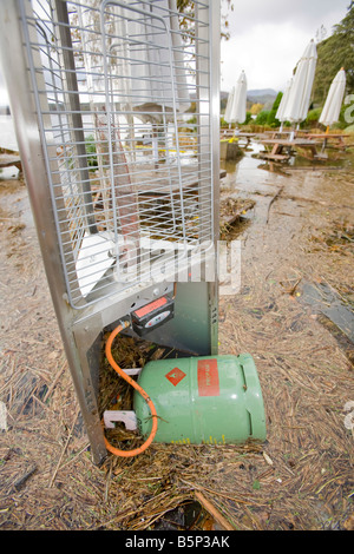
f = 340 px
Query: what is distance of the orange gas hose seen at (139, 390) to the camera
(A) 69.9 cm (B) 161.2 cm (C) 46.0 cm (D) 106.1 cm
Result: B
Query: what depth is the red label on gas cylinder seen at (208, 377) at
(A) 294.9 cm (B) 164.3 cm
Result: B
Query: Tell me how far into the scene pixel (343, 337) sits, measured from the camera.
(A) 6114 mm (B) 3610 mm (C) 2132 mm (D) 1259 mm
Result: C
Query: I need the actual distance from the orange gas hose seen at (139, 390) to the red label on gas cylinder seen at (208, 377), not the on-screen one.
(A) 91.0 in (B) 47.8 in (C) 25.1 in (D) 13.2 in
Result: D
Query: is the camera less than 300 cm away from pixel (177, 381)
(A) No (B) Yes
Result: B
